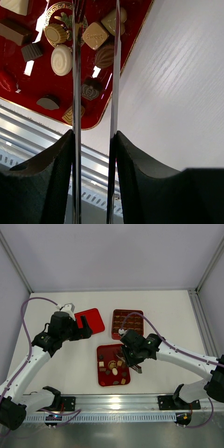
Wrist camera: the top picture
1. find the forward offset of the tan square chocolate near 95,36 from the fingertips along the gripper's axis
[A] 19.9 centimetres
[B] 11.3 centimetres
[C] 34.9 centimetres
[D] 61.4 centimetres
B
